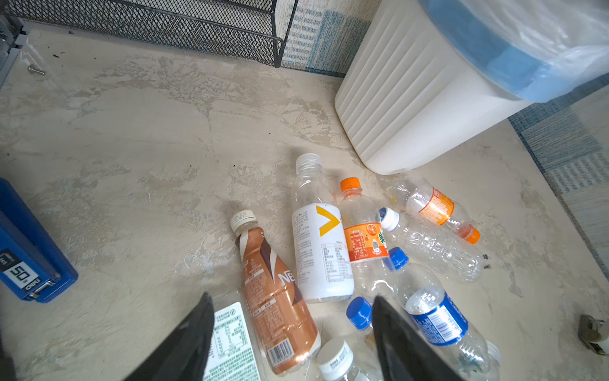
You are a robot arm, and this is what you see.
1. Pixel x=77, y=113 vs the brown bottle at x=276, y=290, which is nearer the lens?
The brown bottle at x=276, y=290.
2. Pixel x=330, y=350 vs pixel x=201, y=366: is the first one nearer the camera? (yes/no)
No.
3. Say how far pixel x=117, y=297 is from the brown bottle at x=276, y=290.
6.7in.
